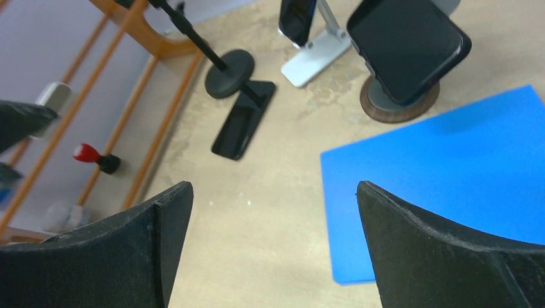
To bring the tool in line with the black phone located at x=411, y=44, nudge it right.
Seen from the camera, the blue sheet located at x=459, y=163 lies at a depth of 28 cm.
The gap from the gripper tips to the stand located at x=324, y=49 is around 35 cm.
The black phone located at x=411, y=44 lies ahead of the gripper tips, along the gripper axis, by 16 cm.
With respect to the gripper tips, the lateral displacement of the blue sheet located at x=459, y=163 is 18 cm to the right.
